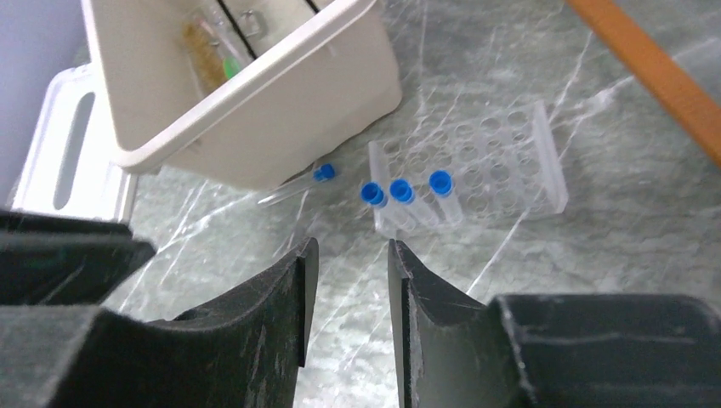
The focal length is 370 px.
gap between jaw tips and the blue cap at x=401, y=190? 0.085 m
